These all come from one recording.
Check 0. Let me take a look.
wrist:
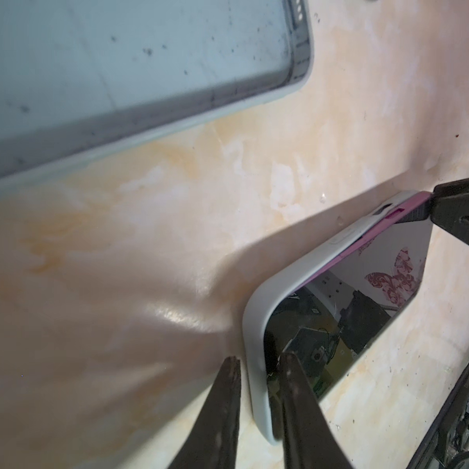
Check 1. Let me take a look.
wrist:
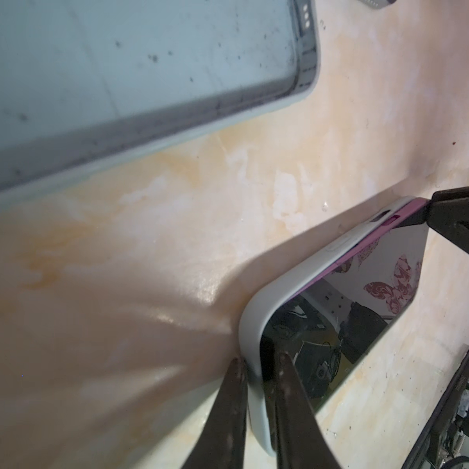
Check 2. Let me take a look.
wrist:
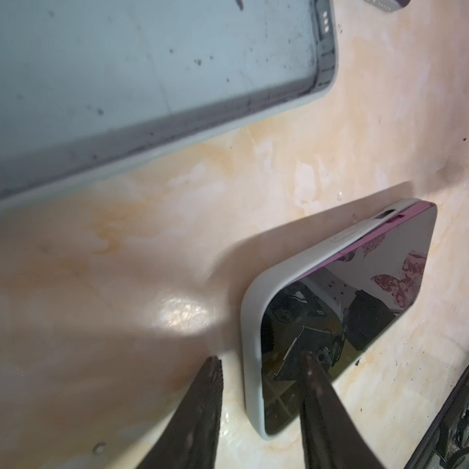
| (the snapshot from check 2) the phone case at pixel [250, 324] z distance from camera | 0.09 m |
